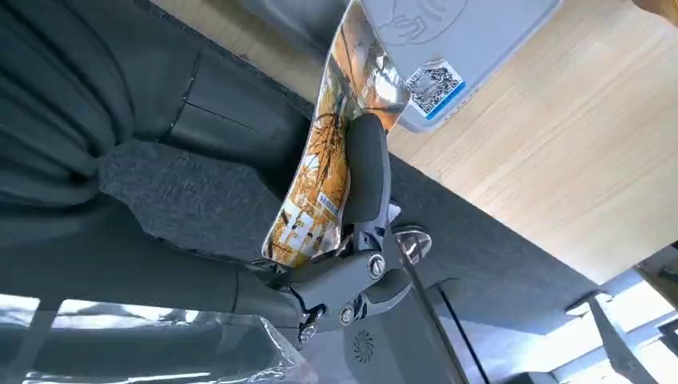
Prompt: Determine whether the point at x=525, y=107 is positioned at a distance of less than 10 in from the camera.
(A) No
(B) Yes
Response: (B) Yes

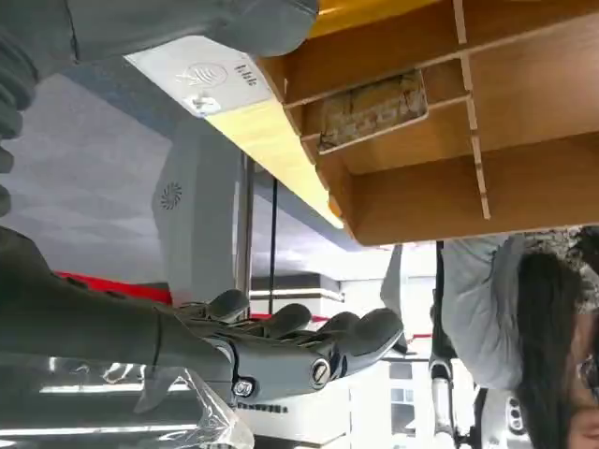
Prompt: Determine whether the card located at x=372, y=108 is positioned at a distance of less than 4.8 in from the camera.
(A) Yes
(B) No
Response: (B) No

